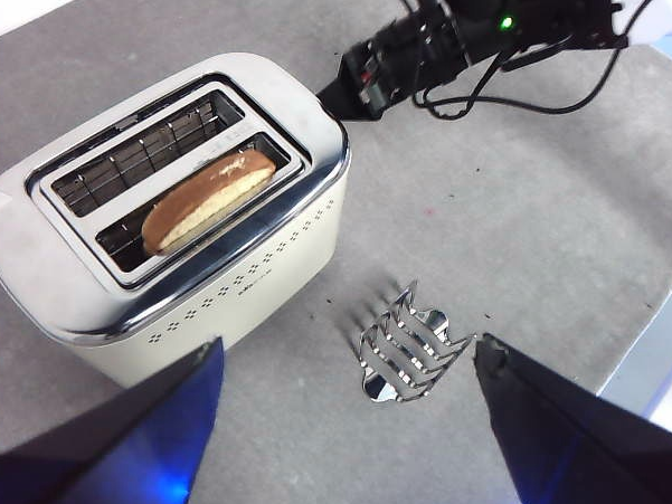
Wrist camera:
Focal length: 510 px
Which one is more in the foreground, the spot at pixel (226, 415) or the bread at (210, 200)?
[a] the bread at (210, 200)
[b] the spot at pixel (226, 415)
a
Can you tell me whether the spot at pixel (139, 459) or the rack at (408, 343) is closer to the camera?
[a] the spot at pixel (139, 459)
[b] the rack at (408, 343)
a
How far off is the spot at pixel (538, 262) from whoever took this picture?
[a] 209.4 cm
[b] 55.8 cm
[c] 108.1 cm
b
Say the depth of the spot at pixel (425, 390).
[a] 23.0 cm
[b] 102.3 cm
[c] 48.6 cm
c
